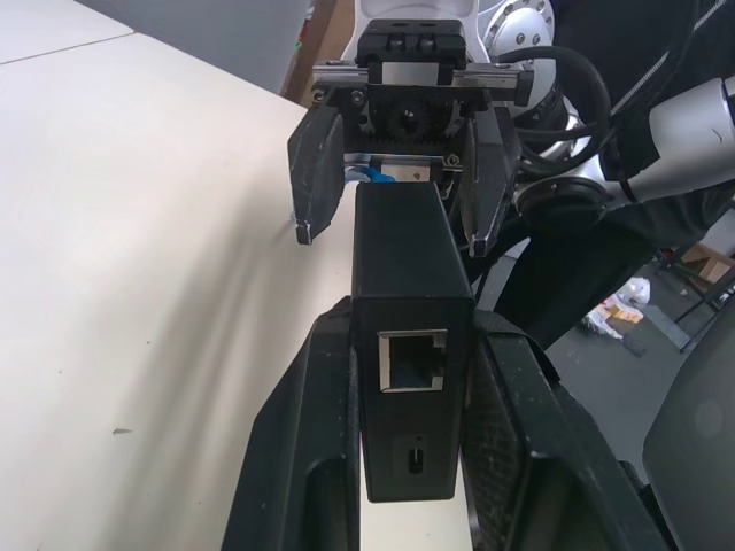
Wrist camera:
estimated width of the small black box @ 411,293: 0.02 m.
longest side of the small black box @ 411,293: 0.07 m.
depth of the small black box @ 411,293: 0.08 m.
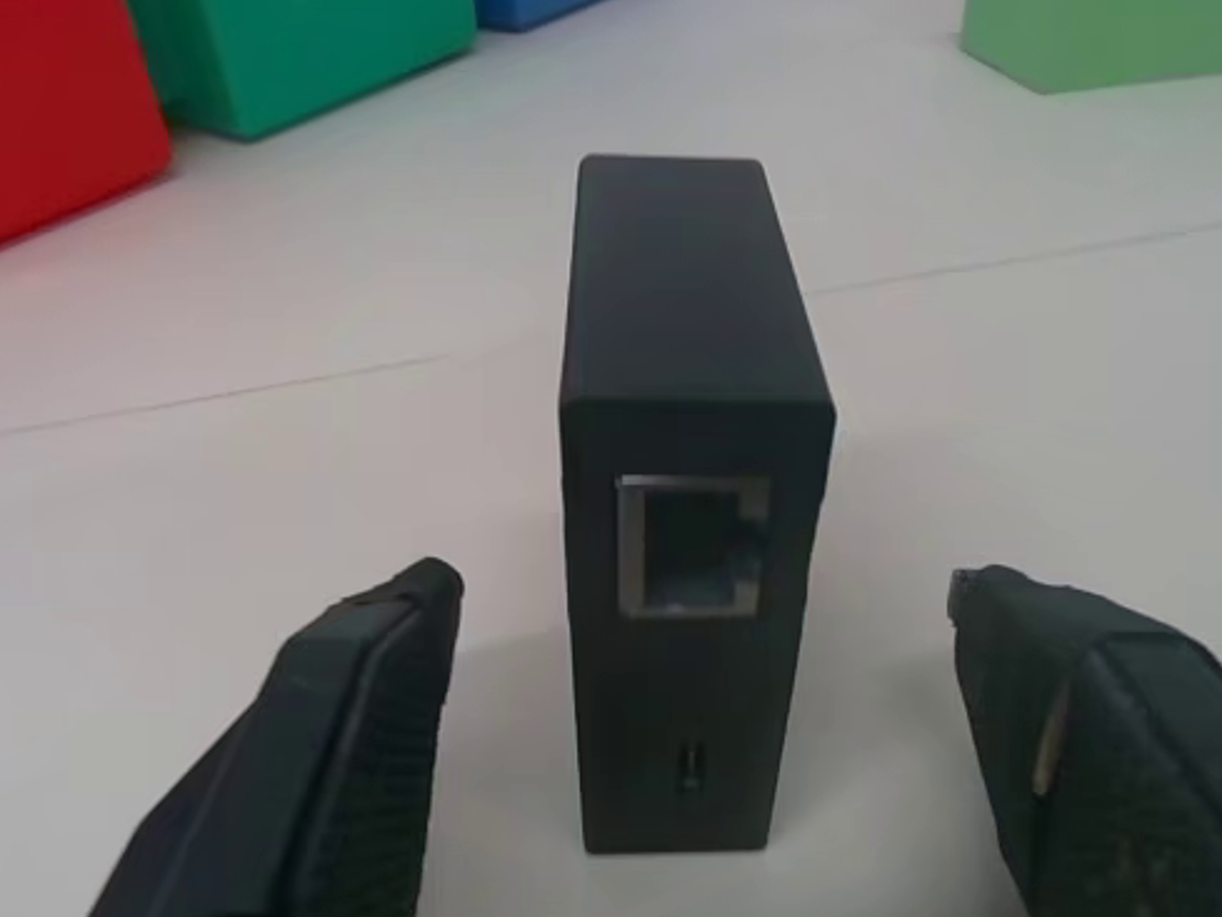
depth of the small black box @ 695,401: 0.07 m.
